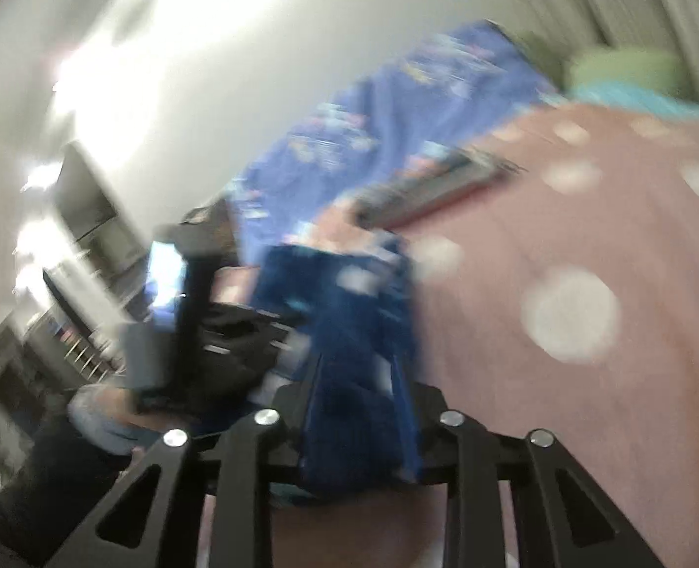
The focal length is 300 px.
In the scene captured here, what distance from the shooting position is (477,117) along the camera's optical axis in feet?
2.948

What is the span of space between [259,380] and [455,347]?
144 millimetres

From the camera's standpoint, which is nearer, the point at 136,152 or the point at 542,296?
the point at 542,296

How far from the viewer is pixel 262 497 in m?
0.054

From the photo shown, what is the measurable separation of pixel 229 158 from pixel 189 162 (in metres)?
0.296

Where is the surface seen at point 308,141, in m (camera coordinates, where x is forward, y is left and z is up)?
(1.184, 0.178, 0.613)

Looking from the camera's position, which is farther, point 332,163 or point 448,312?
point 332,163

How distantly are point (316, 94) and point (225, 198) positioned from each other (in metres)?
0.680

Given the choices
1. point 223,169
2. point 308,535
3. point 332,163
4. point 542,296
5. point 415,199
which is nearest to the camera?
point 308,535

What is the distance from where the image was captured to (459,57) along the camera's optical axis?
886 mm

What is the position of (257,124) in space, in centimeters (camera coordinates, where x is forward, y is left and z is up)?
(129.6, 46.0, 78.7)

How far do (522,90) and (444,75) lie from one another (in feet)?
1.021

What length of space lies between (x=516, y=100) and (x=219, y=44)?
4.740ft

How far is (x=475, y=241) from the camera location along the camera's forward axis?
0.305 metres

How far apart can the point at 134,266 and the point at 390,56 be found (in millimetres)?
4045

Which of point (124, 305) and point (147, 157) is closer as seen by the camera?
point (147, 157)

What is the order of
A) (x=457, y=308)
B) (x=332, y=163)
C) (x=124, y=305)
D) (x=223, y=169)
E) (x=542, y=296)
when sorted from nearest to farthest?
(x=542, y=296) → (x=457, y=308) → (x=332, y=163) → (x=223, y=169) → (x=124, y=305)

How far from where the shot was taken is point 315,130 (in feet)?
3.817

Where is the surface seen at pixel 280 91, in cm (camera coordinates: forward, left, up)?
(120.0, 33.4, 91.5)

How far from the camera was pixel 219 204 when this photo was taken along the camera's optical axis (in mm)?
1416

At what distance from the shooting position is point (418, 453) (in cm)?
6.7

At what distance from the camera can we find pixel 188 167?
58.42 inches

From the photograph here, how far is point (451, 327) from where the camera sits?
0.779 ft
